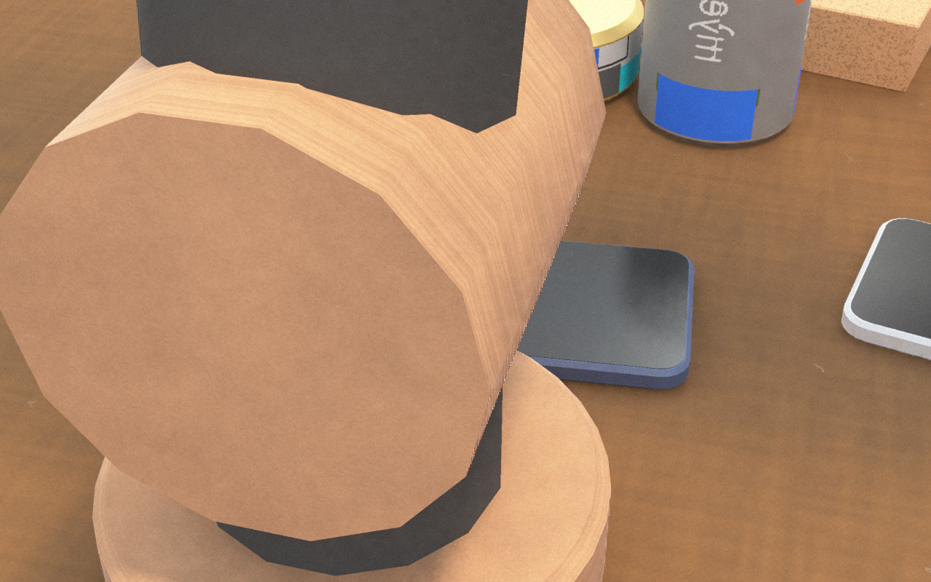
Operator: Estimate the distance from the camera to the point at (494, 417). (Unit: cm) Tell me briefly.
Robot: Maybe 32.4 centimetres.
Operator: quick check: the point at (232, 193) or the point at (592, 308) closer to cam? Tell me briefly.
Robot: The point at (232, 193) is closer to the camera.
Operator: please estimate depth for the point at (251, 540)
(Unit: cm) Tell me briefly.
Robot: Roughly 32.3 centimetres.
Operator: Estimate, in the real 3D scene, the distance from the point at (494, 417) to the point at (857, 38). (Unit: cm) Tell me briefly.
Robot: roughly 33.8 centimetres
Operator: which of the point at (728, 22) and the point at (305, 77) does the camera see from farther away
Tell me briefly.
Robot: My answer is the point at (728, 22).
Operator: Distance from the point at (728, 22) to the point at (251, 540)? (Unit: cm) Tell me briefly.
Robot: They're about 29.4 centimetres apart.
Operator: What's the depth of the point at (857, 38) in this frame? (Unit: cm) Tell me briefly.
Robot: Estimated at 58.4 centimetres.
